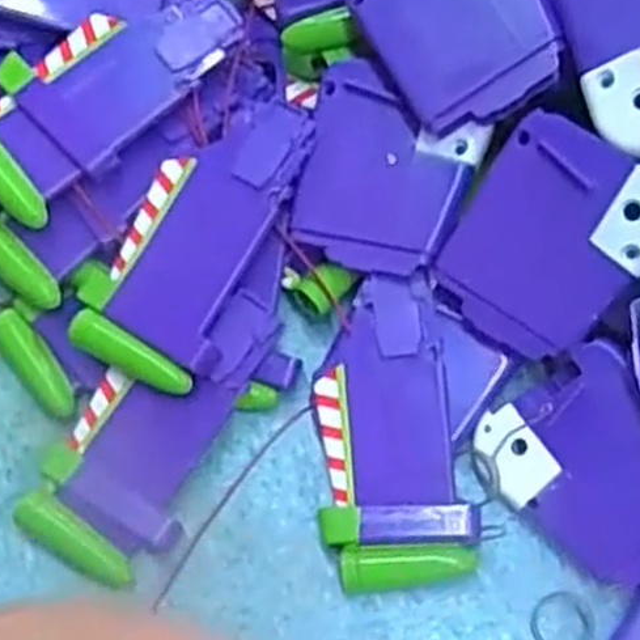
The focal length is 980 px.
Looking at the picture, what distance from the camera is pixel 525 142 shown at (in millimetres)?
268

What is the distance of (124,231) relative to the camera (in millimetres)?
297

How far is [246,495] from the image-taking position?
290 millimetres

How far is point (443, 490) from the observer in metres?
0.270

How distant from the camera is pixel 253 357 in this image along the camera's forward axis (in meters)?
0.288

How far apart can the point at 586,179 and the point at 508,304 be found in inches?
1.59

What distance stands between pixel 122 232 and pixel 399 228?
83 millimetres

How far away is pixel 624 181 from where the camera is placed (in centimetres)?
25.8

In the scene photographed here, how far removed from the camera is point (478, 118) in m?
0.274

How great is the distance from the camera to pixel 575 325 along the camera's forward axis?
0.884ft

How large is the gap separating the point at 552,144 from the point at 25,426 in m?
0.177

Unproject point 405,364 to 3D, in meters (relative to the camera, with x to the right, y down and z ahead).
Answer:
(0.025, 0.013, 0.282)

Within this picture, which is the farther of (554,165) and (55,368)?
(55,368)

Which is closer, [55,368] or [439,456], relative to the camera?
[439,456]

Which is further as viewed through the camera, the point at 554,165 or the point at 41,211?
the point at 41,211

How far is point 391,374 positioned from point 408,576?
2.26 inches

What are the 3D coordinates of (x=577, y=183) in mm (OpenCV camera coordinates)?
(70, -37, 264)

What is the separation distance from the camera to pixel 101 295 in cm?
28.8

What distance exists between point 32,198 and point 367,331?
0.347 ft

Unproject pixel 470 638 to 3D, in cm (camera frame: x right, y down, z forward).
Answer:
(4.2, 8.9, 26.9)
